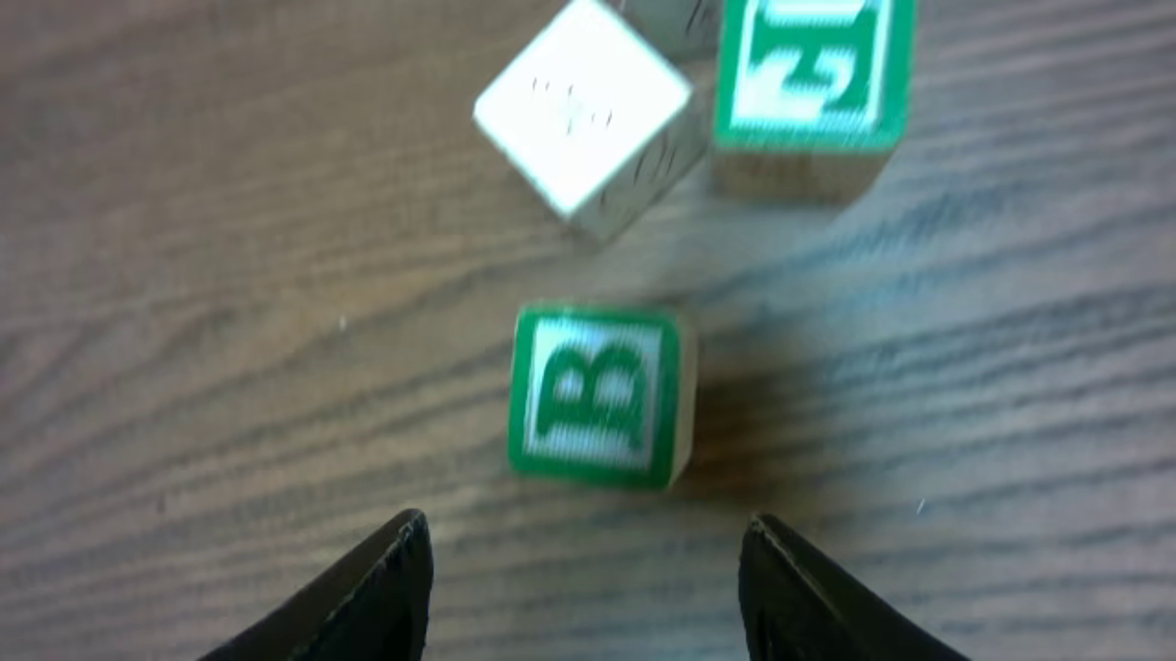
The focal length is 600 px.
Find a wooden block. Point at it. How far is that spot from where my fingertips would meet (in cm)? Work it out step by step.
Where the fingertips would meet: at (581, 546), depth ≈ 9.5 cm
Wooden block: at (814, 56), depth ≈ 9.6 cm
Ahead = object depth - fingertip depth = 9.6 - 9.5 = 0.1 cm
Right of the fingertips ≈ 3.8 cm
Down from the fingertips ≈ -7.9 cm
Distance = √(ahead² + right² + down²) = √(0.1² + 3.8² + (-7.9)²) = 8.8 cm
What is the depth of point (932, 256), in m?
0.117
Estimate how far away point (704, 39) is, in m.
0.125
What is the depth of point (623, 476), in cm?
10.0
